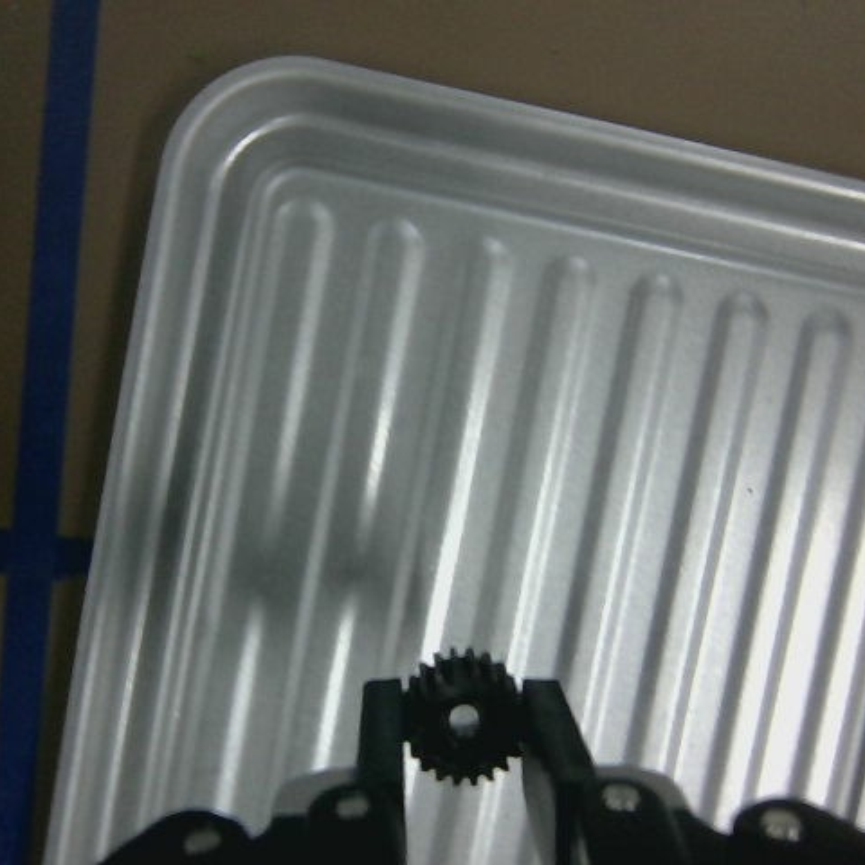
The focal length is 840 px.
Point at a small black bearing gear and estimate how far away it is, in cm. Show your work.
Position in the image: (462, 703)
Opposite edges: (463, 655), (463, 779)
Span in the image = 779 - 655 = 124 px
Physical span ≈ 2.1 cm
Depth = focal length · physical span / span in the image = 840 · 2.1 / 124 = 14.2 cm
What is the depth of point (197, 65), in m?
0.18
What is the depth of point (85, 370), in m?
0.19
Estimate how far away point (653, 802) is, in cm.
10.5
